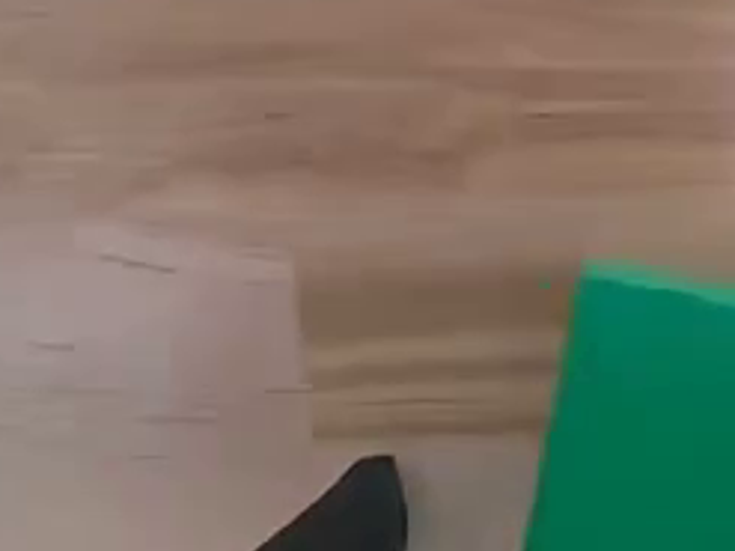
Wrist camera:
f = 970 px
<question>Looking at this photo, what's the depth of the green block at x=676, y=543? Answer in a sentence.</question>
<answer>The distance from the camera to the green block at x=676, y=543 is 0.089 m.</answer>
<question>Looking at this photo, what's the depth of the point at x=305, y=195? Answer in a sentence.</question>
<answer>The distance from the camera to the point at x=305, y=195 is 0.105 m.</answer>
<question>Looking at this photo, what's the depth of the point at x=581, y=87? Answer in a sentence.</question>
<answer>The distance from the camera to the point at x=581, y=87 is 0.097 m.</answer>
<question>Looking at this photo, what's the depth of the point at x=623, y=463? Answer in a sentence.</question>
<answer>The distance from the camera to the point at x=623, y=463 is 0.089 m.</answer>
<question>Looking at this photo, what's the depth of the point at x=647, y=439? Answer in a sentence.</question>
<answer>The distance from the camera to the point at x=647, y=439 is 0.088 m.</answer>
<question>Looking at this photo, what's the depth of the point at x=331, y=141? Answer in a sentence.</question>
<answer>The distance from the camera to the point at x=331, y=141 is 0.103 m.</answer>
